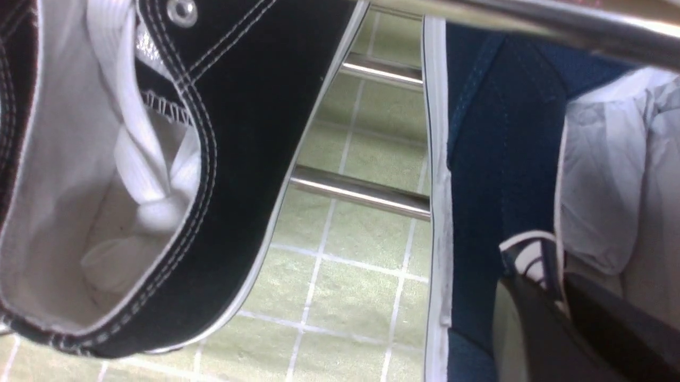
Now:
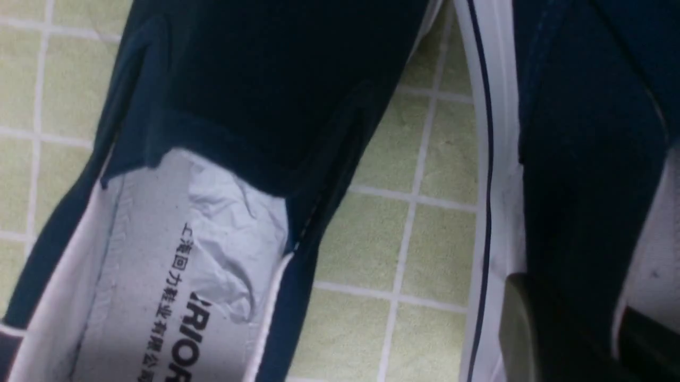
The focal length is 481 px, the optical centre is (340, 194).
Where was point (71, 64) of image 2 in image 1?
out of view
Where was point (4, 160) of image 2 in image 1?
out of view
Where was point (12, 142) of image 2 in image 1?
out of view
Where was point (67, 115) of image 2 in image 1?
out of view
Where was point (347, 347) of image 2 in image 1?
out of view
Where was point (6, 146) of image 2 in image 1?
out of view
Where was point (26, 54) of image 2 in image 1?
out of view
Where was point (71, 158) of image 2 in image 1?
out of view
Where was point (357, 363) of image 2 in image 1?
out of view
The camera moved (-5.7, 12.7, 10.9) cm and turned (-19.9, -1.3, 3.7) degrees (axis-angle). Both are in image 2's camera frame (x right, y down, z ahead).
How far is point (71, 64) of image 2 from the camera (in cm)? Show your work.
Same point in image 1: out of view, so can't triangulate
Estimated depth ≈ 17.6 cm
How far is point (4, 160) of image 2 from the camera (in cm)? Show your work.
Same point in image 1: out of view, so can't triangulate
Estimated depth ≈ 18.1 cm
